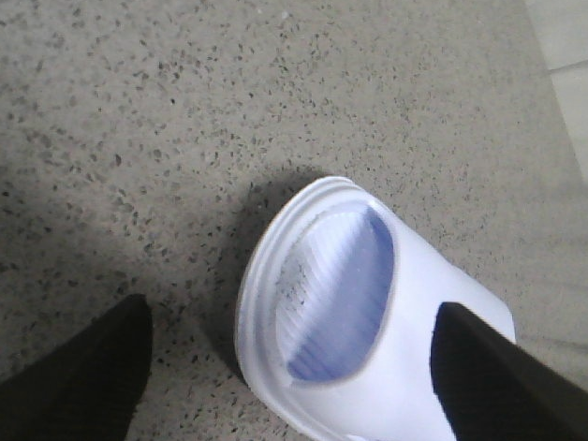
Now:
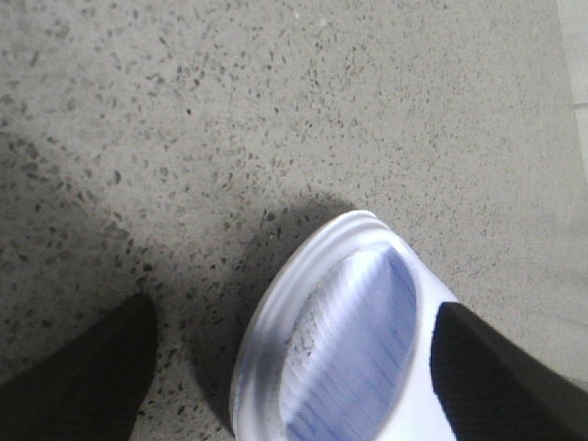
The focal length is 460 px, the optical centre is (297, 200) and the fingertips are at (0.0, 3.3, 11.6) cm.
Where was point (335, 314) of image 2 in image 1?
[323, 269]
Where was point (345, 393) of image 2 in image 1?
[337, 336]
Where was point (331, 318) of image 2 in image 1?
[321, 273]
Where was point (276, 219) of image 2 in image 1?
[262, 191]
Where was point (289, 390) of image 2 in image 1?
[287, 333]
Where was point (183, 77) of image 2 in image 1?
[165, 72]
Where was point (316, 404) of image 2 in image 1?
[312, 346]
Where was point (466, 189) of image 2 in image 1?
[444, 157]
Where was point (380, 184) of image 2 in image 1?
[357, 156]
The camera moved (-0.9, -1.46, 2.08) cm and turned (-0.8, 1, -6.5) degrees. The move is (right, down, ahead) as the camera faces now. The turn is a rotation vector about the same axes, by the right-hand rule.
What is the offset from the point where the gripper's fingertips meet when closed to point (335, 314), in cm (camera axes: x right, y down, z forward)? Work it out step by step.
Same point in image 1: (323, 269)
Lens distortion: small
Corrected for the turn = (323, 269) rotated by (0.8, -1, 6.5) degrees = (307, 264)
Parallax in y = 264 − 314 = -50 px
Pixels from centre = 264 − 200 = 64 px
Depth = (focal length × move down − pixels from centre × move ahead) ÷ parallax = (460 × (-1.46) − 64 × 2.08) ÷ (-50) = (-671.6 − 133.12) ÷ (-50) = -804.72 ÷ (-50) = 16.1 cm
Right of the camera = (x − centre x) × depth ÷ focal length = (335 − 297) × 16.1 ÷ 460 = 1.3 cm
Down from the camera = (y − centre y) × depth ÷ focal length = (314 − 200) × 16.1 ÷ 460 = 4.0 cm
From the fingertips = (right, down, depth) − fingertips = (1.3, 4.0, 16.1) − (0.0, 3.3, 11.6) = (1.3, 0.7, 4.5) cm
Between the fingers? no
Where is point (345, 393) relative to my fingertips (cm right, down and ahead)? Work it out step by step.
Same point in image 1: (337, 336)
Lens distortion: small
Corrected for the turn = (337, 336) rotated by (0.8, -1, 6.5) degrees = (314, 332)
Parallax in y = 332 − 393 = -61 px
Pixels from centre = 332 − 200 = 132 px
Depth = (focal length × move down − pixels from centre × move ahead) ÷ parallax = (460 × (-1.46) − 132 × 2.08) ÷ (-61) = (-671.6 − 274.56) ÷ (-61) = -946.16 ÷ (-61) = 15.5 cm
Right of the camera = (x − centre x) × depth ÷ focal length = (345 − 297) × 15.5 ÷ 460 = 1.6 cm
Down from the camera = (y − centre y) × depth ÷ focal length = (393 − 200) × 15.5 ÷ 460 = 6.5 cm
From the fingertips = (right, down, depth) − fingertips = (1.6, 6.5, 15.5) − (0.0, 3.3, 11.6) = (1.6, 3.2, 3.9) cm
Between the fingers? no
